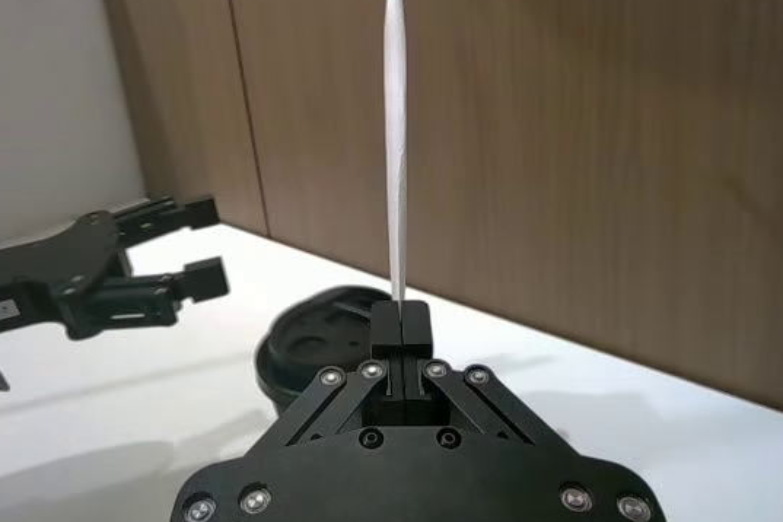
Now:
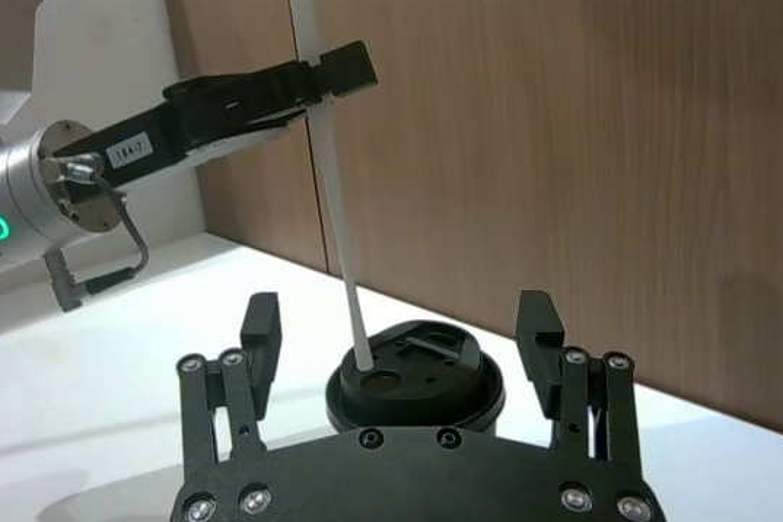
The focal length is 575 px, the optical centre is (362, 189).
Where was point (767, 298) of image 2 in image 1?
[671, 254]
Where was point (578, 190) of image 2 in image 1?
[504, 154]
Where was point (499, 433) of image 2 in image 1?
hidden
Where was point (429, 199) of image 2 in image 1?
[364, 163]
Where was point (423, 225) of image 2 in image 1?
[359, 189]
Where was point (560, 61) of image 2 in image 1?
[486, 28]
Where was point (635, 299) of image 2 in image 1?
[555, 258]
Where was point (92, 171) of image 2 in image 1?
moved
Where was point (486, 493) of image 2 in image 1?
on the gripper
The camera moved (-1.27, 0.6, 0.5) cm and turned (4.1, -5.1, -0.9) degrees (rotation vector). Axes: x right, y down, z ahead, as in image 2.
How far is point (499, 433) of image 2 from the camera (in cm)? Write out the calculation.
Match in image 1: hidden, so can't triangulate
Depth by eye ≈ 39.9 cm
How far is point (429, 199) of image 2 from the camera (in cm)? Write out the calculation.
Match in image 1: (364, 163)
Lens distortion: small
Corrected for the turn = (364, 163) rotated by (-4.1, 5.1, 0.9) degrees = (415, 205)
Disparity in x = 415 - 429 = -14 px
Pixels from centre = 415 - 362 = 53 px
Depth = (focal length × move right - pixels from centre × move ahead) / disparity = (575 × (-1.27) - 53 × 0.5) / (-14) = (-730.25 - 26.5) / (-14) = -756.75 / (-14) = 54.1 cm
